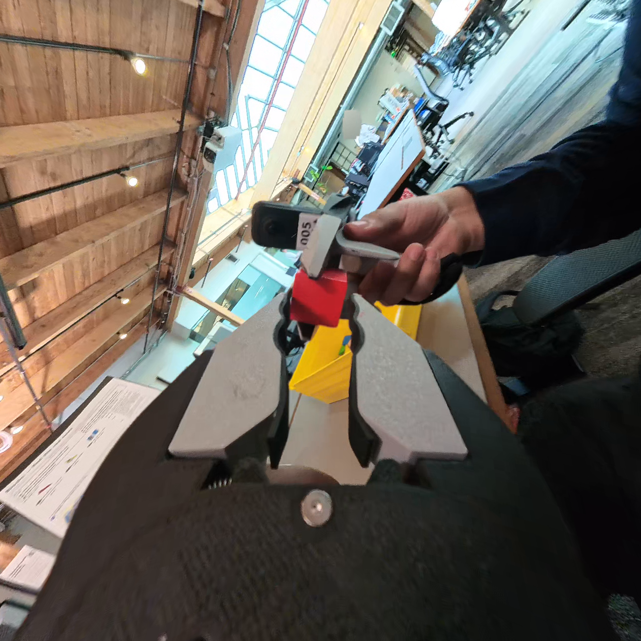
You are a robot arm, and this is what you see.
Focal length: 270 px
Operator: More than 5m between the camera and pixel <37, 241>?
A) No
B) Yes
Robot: A
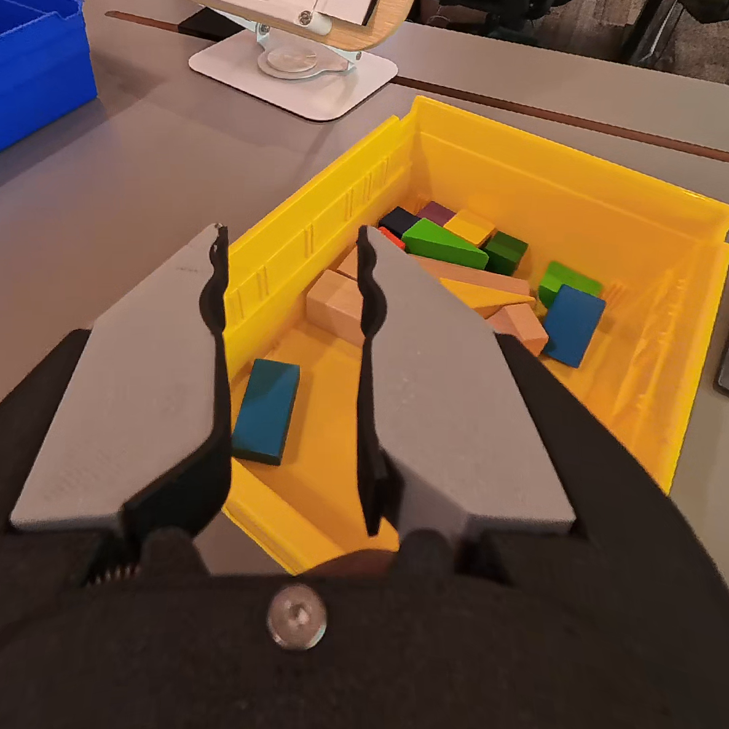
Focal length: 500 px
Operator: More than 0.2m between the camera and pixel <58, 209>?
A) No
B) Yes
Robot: B
